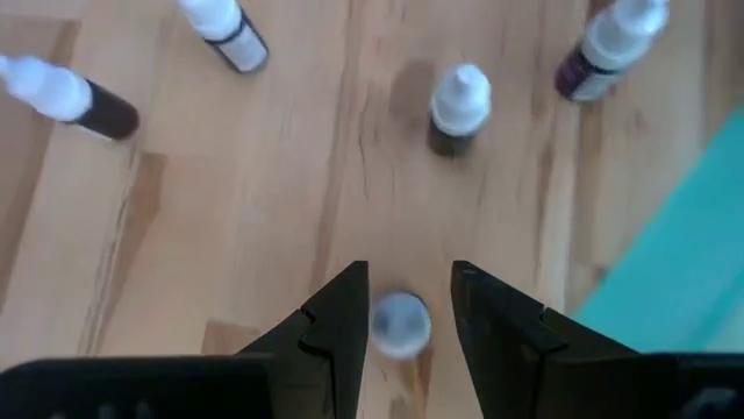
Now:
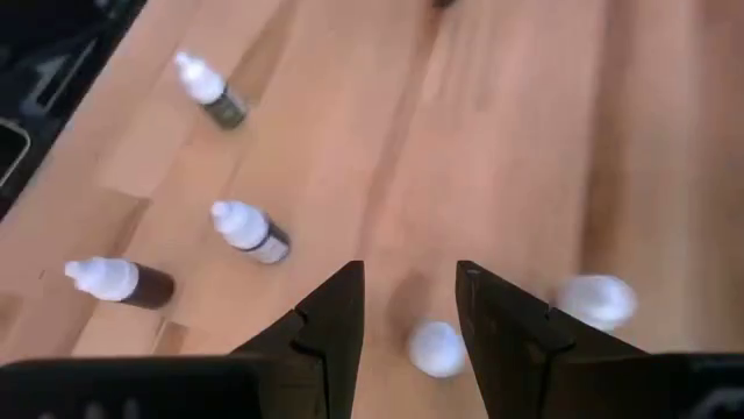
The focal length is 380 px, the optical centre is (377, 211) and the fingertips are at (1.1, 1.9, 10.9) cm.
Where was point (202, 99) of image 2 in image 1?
out of view
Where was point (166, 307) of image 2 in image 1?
[134, 138]
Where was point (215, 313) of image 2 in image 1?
[193, 135]
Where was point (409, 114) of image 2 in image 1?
out of view
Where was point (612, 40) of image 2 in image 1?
out of view
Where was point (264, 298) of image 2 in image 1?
[246, 117]
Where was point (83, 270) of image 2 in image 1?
[14, 70]
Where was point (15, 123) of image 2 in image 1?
out of view
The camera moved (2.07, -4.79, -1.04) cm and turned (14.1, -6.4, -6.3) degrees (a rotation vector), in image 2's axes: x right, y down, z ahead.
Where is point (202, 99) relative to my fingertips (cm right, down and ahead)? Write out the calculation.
In image 1: out of view, so can't triangulate
Estimated depth ≈ 20.1 cm
Right of the camera = (x - centre x) × depth / focal length = (202 - 377) × 20.1 / 380 = -9.3 cm
Down from the camera = (y - centre y) × depth / focal length = (99 - 211) × 20.1 / 380 = -5.9 cm
Offset = (right, down, depth) - fingertips = (-9.3, -5.9, 20.1) - (1.1, 1.9, 10.9) = (-10.4, -7.8, 9.2) cm
Would the fingertips close on that exact spot? no
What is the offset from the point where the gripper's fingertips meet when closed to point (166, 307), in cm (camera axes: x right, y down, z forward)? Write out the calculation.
In image 1: (134, 138)
Lens distortion: small
Corrected for the turn = (134, 138) rotated by (-14.1, 6.4, 6.3) degrees = (198, 212)
Shift in y = 212 - 307 = -95 px
Pixels from centre = 212 - 211 = 1 px
Depth = (focal length × move down - pixels from centre × move ahead) / shift = (380 × (-4.79) - 1 × (-1.04)) / (-95) = (-1820.2 - (-1.04)) / (-95) = -1819.16 / (-95) = 19.1 cm
Right of the camera = (x - centre x) × depth / focal length = (166 - 377) × 19.1 / 380 = -10.6 cm
Down from the camera = (y - centre y) × depth / focal length = (307 - 211) × 19.1 / 380 = 4.8 cm
Offset = (right, down, depth) - fingertips = (-10.6, 4.8, 19.1) - (1.1, 1.9, 10.9) = (-11.7, 2.9, 8.2) cm
Would the fingertips close on that exact spot? no
